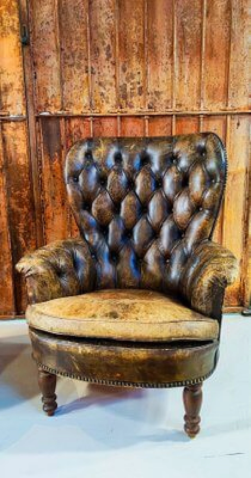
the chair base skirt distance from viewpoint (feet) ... 5
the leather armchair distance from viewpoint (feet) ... 7
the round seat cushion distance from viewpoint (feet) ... 5
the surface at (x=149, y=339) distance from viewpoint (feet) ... 5
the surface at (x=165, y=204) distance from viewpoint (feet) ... 7
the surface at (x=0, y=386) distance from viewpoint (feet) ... 6
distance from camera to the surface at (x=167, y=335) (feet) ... 5
